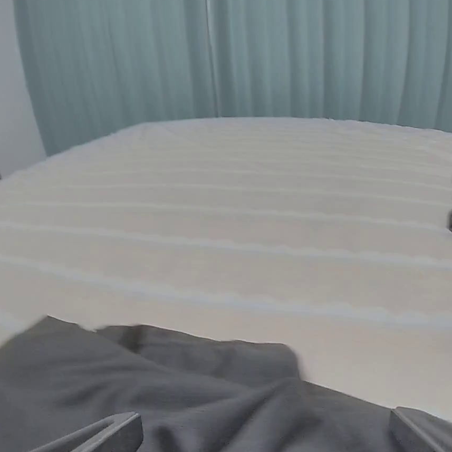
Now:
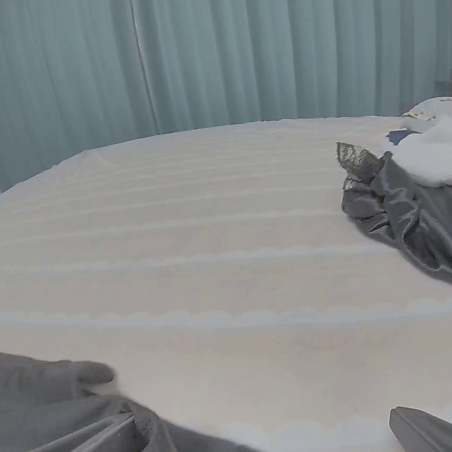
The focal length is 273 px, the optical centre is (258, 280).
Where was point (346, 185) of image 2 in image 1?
out of view
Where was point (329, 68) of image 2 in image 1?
[396, 75]
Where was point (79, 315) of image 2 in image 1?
[228, 293]
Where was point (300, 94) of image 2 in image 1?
[365, 97]
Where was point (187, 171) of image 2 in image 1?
[279, 161]
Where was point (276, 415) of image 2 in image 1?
[450, 398]
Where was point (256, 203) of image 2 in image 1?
[369, 208]
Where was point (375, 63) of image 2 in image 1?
[441, 77]
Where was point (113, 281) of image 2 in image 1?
[254, 264]
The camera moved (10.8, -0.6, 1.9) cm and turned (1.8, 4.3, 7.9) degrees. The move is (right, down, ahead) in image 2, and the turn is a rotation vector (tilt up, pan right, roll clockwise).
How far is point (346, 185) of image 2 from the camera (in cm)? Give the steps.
In image 1: out of view, so can't triangulate
Depth by eye ≈ 27.7 cm
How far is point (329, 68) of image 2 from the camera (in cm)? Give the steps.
In image 1: (396, 75)
Lens distortion: too large to triangulate
Depth by eye ≈ 112.9 cm
